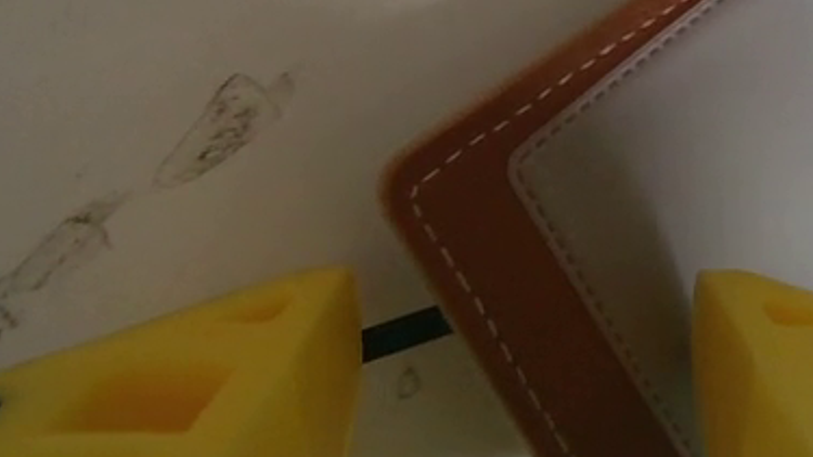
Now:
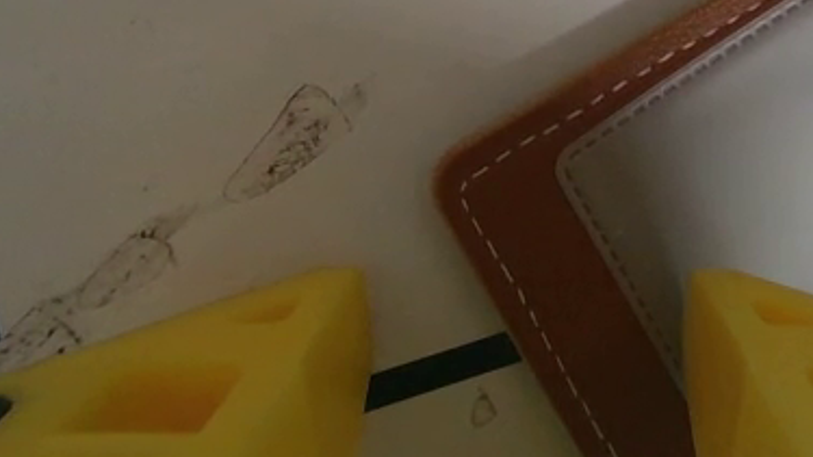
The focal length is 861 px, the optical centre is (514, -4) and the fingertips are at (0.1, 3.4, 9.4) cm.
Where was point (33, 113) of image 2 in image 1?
out of view
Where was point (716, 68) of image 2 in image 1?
[655, 60]
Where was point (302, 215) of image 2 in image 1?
[233, 200]
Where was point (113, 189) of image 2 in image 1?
[47, 176]
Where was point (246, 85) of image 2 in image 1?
[176, 74]
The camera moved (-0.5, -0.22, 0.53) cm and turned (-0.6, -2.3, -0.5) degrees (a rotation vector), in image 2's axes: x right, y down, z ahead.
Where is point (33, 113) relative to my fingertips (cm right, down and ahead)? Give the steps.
In image 1: out of view, so can't triangulate
Estimated depth ≈ 8.7 cm
Right of the camera = (x - centre x) * depth / focal length = (33 - 514) * 8.7 / 861 = -4.9 cm
Down from the camera = (y - centre y) * depth / focal length = (113 - (-4)) * 8.7 / 861 = 1.2 cm
From the fingertips = (right, down, depth) - fingertips = (-4.9, 1.2, 8.7) - (0.1, 3.4, 9.4) = (-5.0, -2.2, -0.7) cm
Is that point where the fingertips would close? no
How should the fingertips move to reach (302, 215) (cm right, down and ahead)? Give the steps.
In image 1: (233, 200)
Lens distortion: small
Without the rotation = (233, 200) rotated by (0.6, 2.3, 0.5) degrees = (270, 186)
Shift in x = 270 - 302 = -32 px
Pixels from centre = 270 - 514 = -244 px
Depth = (focal length * move right - pixels from centre * move ahead) / shift = (861 * (-0.5) - (-244) * 0.53) / (-32) = (-430.5 - (-129.32)) / (-32) = -301.18 / (-32) = 9.4 cm
Right of the camera = (x - centre x) * depth / focal length = (302 - 514) * 9.4 / 861 = -2.3 cm
Down from the camera = (y - centre y) * depth / focal length = (215 - (-4)) * 9.4 / 861 = 2.4 cm
From the fingertips = (right, down, depth) - fingertips = (-2.3, 2.4, 9.4) - (0.1, 3.4, 9.4) = (-2.4, -1.0, 0.0) cm
Is that point where the fingertips would close? maybe
